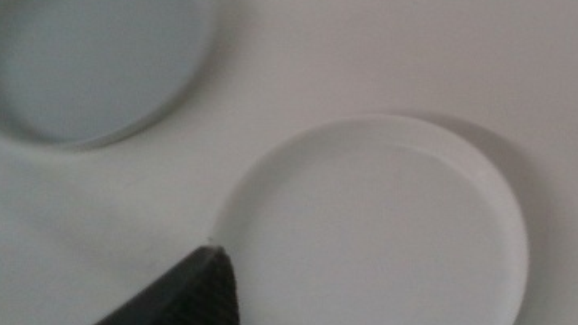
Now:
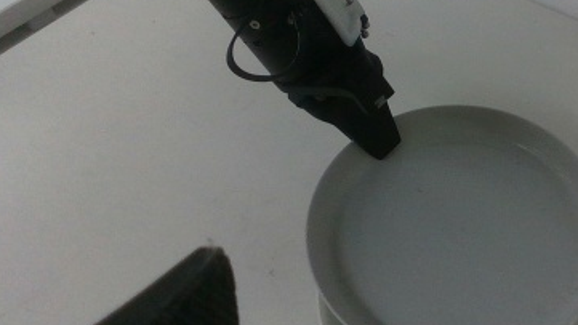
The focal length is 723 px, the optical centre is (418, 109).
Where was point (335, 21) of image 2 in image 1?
moved
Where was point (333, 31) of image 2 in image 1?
moved
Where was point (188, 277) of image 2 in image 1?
on the gripper
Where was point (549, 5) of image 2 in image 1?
out of view
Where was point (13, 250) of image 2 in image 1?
out of view
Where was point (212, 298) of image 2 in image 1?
on the gripper
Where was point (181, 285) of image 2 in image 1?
on the gripper
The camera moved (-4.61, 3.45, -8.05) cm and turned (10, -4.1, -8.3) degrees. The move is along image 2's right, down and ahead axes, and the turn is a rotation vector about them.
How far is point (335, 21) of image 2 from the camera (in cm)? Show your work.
In image 1: it moved, so can't triangulate
Depth ~ 41.5 cm
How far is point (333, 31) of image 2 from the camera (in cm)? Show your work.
In image 1: it moved, so can't triangulate
Depth ~ 41.7 cm
